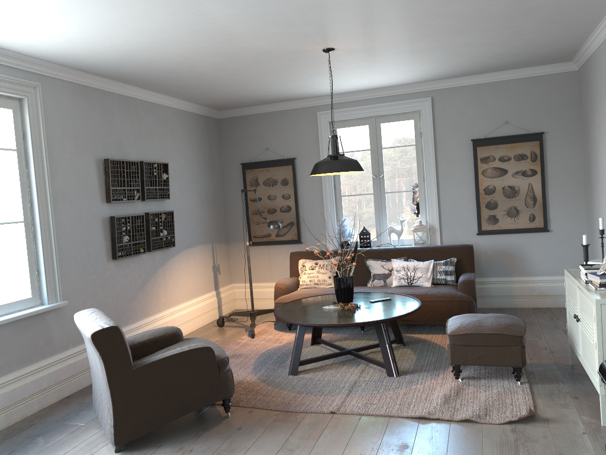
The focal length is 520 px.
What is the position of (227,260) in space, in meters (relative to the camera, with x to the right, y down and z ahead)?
(-1.04, 0.51, 7.27)

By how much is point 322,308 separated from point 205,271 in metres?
2.48

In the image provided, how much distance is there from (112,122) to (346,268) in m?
2.68

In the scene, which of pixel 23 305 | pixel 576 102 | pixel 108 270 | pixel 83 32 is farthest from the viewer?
pixel 576 102

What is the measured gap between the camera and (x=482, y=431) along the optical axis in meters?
3.14

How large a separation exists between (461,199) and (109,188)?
398 centimetres

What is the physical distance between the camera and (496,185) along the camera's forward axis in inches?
241

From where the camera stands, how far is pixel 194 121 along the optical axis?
21.8 ft

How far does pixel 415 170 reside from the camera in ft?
21.3

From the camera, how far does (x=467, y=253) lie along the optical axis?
574 centimetres

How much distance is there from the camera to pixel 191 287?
20.8ft

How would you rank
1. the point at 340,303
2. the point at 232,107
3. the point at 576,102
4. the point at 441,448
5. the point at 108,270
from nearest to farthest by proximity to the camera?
the point at 441,448 → the point at 340,303 → the point at 108,270 → the point at 576,102 → the point at 232,107

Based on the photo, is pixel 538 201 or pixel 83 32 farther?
pixel 538 201

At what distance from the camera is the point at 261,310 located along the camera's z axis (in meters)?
6.21

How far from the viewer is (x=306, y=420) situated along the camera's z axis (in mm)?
3484

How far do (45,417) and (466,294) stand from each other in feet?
12.7

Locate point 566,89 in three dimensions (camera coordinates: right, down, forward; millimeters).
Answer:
(2946, -1506, 5865)

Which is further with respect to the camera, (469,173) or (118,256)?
(469,173)

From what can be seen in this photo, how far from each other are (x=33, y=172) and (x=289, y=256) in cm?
359

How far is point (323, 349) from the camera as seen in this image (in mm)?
5024

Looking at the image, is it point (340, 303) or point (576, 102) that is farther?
point (576, 102)

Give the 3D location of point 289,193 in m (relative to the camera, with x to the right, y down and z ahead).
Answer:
(-0.18, -0.41, 6.95)

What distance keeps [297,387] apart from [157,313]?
2.22 meters
